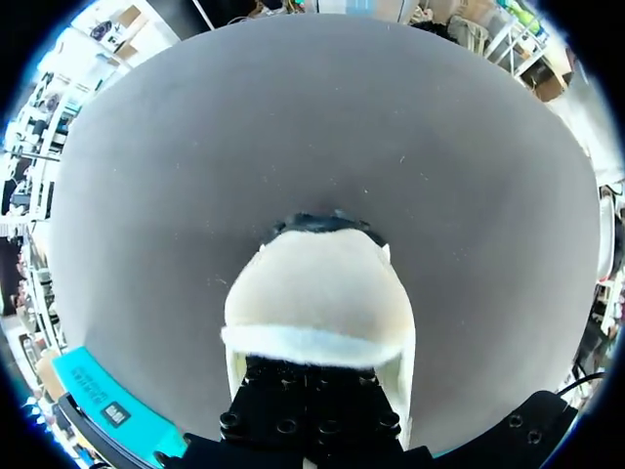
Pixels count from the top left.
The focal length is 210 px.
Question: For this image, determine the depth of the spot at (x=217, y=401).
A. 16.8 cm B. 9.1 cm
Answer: A

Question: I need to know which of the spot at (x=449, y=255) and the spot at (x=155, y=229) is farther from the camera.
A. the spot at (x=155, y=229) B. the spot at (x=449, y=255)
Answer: A

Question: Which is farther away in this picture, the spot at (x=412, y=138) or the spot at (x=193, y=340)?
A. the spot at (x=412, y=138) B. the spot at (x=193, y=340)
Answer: B

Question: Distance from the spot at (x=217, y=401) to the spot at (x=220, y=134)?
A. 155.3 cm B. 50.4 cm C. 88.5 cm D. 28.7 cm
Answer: D

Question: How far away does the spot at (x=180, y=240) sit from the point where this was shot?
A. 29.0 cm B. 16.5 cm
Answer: B

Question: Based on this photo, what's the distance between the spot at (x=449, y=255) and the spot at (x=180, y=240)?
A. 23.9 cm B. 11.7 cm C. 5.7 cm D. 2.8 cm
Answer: A

